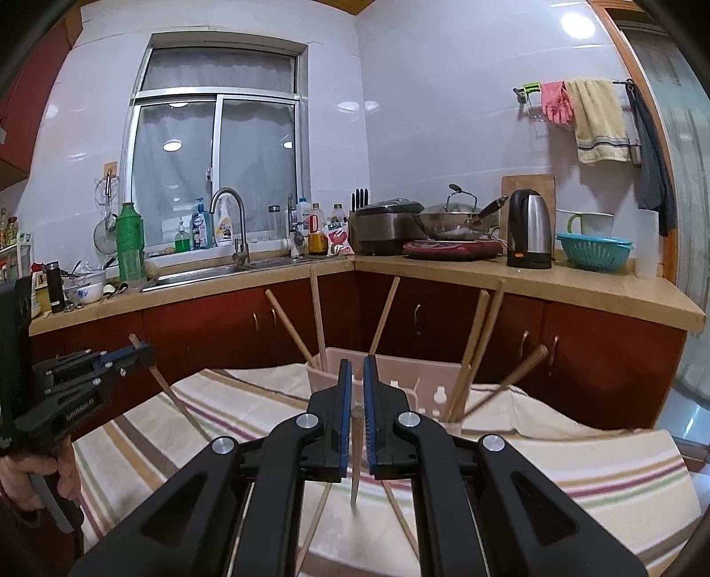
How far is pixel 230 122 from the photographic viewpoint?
125.6 cm

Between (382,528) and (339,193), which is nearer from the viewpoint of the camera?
(382,528)

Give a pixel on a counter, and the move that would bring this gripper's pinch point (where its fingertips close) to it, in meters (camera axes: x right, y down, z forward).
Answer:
(510,275), offset (0.367, -0.093, 0.446)

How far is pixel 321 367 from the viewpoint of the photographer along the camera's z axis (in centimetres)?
33.4

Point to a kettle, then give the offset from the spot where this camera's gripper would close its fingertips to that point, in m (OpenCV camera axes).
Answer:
(530, 235), offset (0.482, -0.213, 0.499)

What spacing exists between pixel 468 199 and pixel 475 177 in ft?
1.36

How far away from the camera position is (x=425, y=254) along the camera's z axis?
0.89 m

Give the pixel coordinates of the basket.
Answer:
(341, 360)

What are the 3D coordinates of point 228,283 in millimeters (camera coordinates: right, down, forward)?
(-394, -50, 771)

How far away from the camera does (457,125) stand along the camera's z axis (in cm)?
110.2

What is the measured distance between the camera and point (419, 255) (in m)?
0.93

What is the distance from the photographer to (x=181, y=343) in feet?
2.31

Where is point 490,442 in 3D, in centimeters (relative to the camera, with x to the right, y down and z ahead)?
(3.9, 4.2, 6.5)

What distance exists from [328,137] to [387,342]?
1.32m

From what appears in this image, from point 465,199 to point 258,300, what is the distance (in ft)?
2.53

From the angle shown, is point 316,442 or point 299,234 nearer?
point 316,442

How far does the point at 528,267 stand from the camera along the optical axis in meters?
0.65

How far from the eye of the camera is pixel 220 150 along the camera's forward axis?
126.7 centimetres

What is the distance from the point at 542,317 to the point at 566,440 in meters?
0.30

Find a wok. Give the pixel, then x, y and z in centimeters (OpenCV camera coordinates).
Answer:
(457,222), at (35.3, -26.9, 88.0)

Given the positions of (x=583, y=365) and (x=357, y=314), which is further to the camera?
(x=357, y=314)
